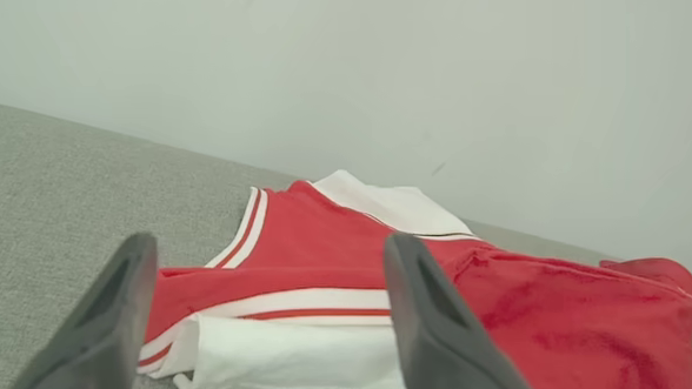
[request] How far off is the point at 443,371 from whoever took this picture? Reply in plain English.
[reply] Around 8 centimeters.
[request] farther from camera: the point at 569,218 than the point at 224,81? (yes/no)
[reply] Yes
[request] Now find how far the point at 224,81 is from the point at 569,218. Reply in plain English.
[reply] The distance is about 46 centimeters.
